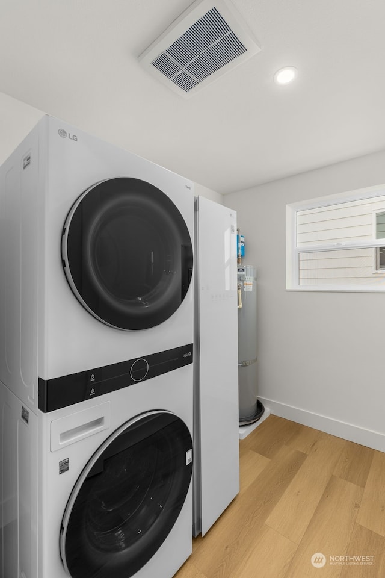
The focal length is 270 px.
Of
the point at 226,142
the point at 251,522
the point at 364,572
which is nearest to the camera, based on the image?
the point at 364,572

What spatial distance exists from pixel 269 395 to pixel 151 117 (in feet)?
8.94

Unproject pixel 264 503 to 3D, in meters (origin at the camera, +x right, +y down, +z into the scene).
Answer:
(0.44, 1.33, 1.67)

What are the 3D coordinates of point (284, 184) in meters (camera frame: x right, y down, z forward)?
(0.94, -1.06, 2.73)

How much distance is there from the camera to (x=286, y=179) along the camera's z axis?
2723 mm

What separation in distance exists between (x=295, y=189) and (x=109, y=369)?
8.25 feet

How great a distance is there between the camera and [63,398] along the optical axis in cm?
80

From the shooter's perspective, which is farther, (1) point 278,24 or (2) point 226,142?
(2) point 226,142

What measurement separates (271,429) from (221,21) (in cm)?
287

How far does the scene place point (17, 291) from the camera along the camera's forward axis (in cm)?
95

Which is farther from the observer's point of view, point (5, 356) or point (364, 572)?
point (364, 572)

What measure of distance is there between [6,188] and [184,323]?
91 cm

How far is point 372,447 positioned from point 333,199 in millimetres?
2173

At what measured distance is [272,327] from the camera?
111 inches

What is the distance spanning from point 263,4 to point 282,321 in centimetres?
233

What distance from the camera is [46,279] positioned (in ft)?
2.56

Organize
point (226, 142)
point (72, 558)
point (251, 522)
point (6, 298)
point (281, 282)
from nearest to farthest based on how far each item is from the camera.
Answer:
1. point (72, 558)
2. point (6, 298)
3. point (251, 522)
4. point (226, 142)
5. point (281, 282)

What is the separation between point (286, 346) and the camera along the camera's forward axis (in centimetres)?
274

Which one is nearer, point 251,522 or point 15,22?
point 15,22

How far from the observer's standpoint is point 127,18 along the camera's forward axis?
1098mm

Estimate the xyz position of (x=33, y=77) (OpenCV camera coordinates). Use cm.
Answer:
(-82, -109, 139)

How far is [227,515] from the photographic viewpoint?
5.17ft

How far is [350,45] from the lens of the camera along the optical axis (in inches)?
48.1
